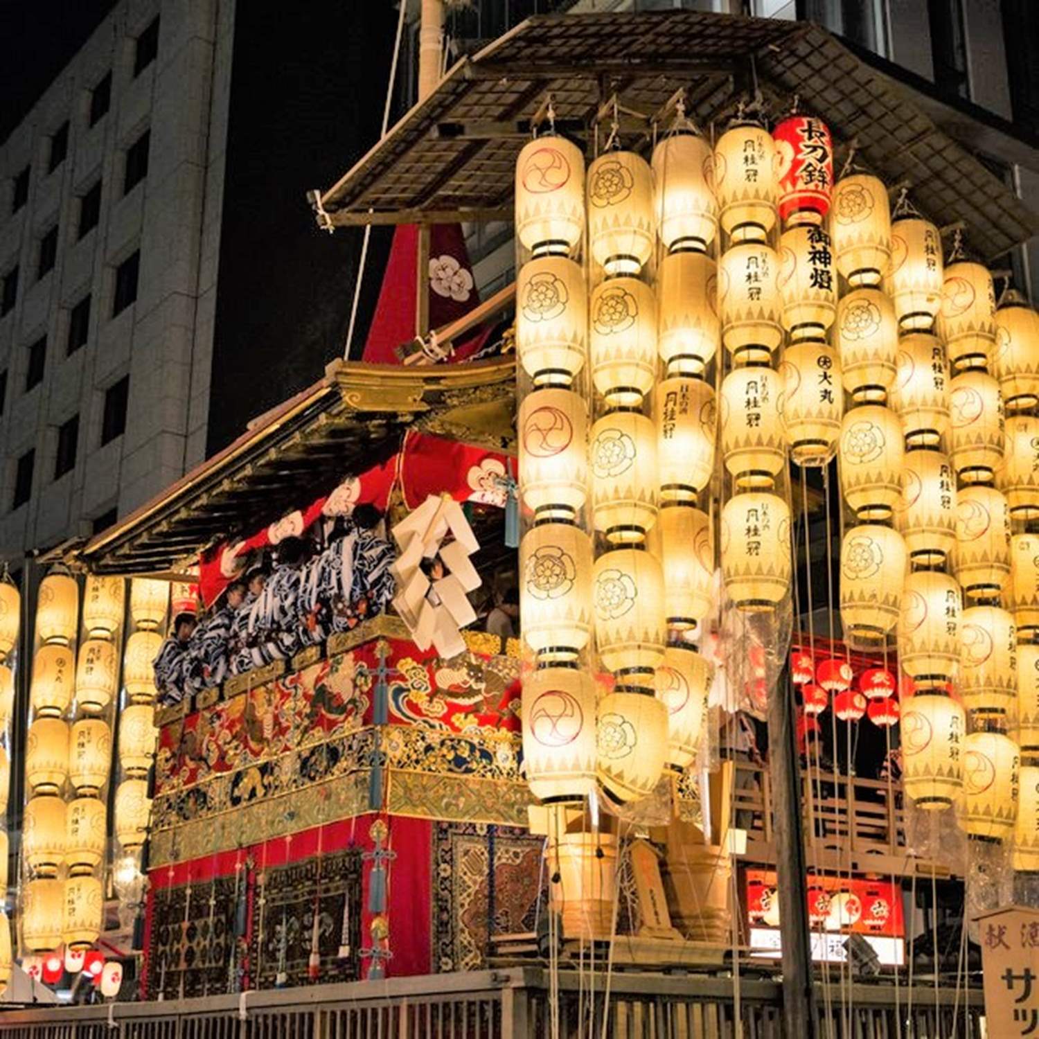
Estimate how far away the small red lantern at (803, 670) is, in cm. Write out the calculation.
Edge pixels: (801, 649), (801, 686)
True size: about 37.9 cm
Apparent size = 686 - 649 = 37 px
Focal length: about 1440 px
Distance = focal length * true size / apparent size = 1440 * 37.9 / 37 = 1475.0 cm
